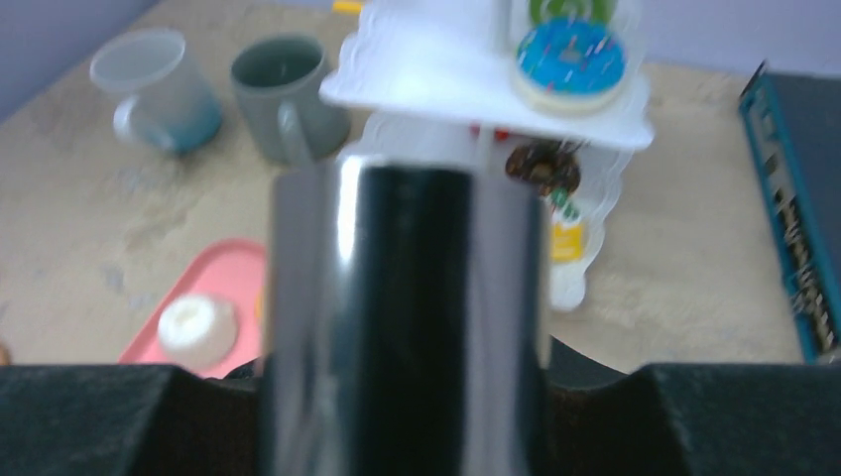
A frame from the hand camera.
Counting items across the picture from one side, which side, left or right, should you count from for the blue donut to be counted after the grey mug at pixel (299, 128)?
left
To slide the blue donut to the nearest side edge of the photo, which way should it move, left or right?
right
If a pointer moved straight across the picture from right to left, would it pass the white mug at pixel (144, 84) before the grey mug at pixel (299, 128)?
no
For the white mug at pixel (144, 84) to come late in a sideways sweep across the picture, which side should the sweep start on, left or right?
right
